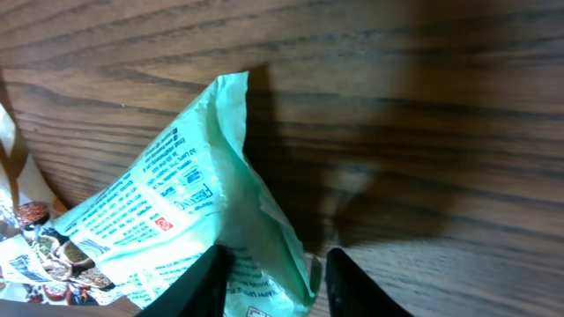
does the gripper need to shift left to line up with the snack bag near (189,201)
Yes
